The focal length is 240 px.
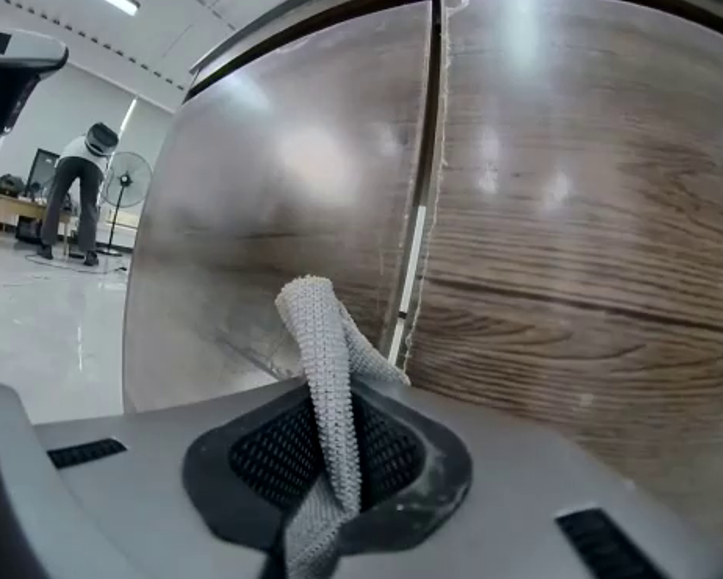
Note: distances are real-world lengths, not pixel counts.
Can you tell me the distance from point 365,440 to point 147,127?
4885mm

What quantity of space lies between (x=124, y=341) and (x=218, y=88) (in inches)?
15.07

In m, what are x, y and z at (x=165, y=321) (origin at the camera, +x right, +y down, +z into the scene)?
(-0.198, 0.038, 0.195)

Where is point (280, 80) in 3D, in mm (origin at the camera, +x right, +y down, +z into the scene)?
(-64, -171, 143)

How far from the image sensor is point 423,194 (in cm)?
9.9

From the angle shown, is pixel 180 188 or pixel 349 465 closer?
pixel 349 465

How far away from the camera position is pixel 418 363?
0.341 ft

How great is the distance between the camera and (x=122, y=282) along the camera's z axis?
51.28 inches

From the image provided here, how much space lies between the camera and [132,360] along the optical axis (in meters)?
0.242

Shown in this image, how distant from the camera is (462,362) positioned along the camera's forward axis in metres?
0.090

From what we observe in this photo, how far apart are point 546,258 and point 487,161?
0.151 ft

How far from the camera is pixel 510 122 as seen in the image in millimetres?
80

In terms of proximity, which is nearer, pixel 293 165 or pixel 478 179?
pixel 478 179

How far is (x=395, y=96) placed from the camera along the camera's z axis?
0.104 metres

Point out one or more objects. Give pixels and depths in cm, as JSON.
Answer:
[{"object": "cloth", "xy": [318, 356], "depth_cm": 7.9}]

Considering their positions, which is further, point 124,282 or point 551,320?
point 124,282

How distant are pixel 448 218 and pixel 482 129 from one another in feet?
0.148

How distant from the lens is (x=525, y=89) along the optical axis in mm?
76
